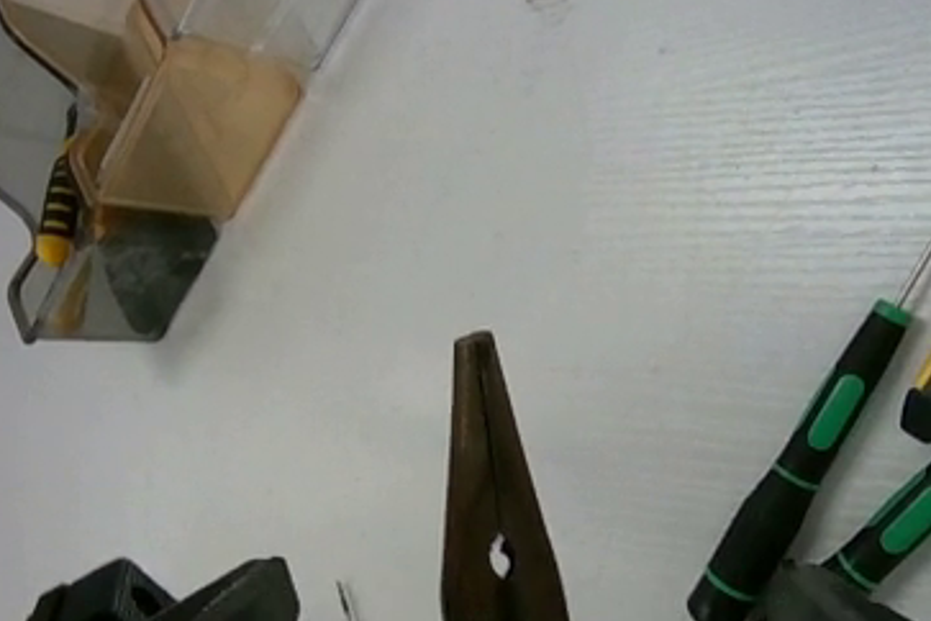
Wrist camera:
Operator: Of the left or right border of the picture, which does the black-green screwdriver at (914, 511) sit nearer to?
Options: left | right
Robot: right
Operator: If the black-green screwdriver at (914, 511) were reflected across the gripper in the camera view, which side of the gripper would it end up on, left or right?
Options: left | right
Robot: left
